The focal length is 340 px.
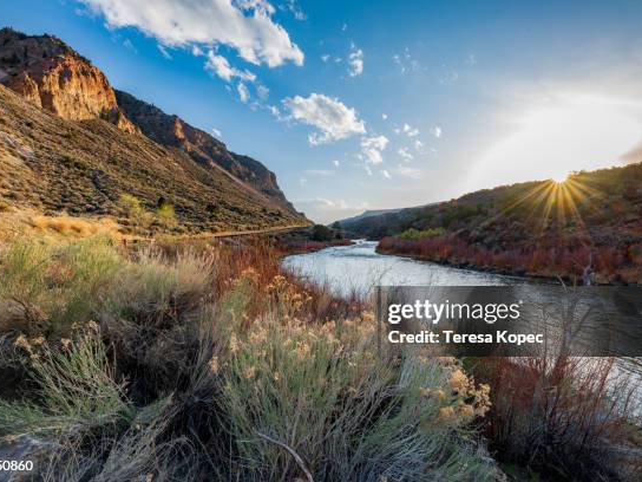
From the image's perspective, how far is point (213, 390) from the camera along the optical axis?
3.07 metres

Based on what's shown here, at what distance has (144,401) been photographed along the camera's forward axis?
3.14m

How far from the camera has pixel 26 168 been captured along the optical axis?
30.3 metres

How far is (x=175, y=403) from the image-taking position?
287 centimetres

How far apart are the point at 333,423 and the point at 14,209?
2540cm

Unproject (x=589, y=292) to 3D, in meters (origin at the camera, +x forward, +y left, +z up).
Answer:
(13.05, -10.00, -1.92)

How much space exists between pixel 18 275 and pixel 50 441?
2.49 m

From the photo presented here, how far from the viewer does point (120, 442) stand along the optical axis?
216 centimetres

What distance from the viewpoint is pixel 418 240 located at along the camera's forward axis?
3361 centimetres

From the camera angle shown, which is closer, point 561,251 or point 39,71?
point 561,251

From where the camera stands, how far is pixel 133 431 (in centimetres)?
253

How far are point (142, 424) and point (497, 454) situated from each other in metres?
3.40

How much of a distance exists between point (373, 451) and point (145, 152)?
71836 millimetres

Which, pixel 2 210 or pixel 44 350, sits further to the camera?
pixel 2 210

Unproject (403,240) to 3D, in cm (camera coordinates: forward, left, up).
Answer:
(3615, -860, 6)

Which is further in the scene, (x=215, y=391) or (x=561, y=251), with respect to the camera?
(x=561, y=251)

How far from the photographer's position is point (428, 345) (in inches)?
163

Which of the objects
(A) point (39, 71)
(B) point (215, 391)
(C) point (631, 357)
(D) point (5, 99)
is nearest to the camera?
(B) point (215, 391)

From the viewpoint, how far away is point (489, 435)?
362 cm

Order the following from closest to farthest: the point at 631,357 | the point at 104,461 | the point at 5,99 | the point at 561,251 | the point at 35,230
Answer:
1. the point at 104,461
2. the point at 631,357
3. the point at 35,230
4. the point at 561,251
5. the point at 5,99

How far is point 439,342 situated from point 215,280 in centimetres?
337

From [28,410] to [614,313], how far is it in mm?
13453

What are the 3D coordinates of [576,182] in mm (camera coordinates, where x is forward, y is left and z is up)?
(34877, -25469, 5832)
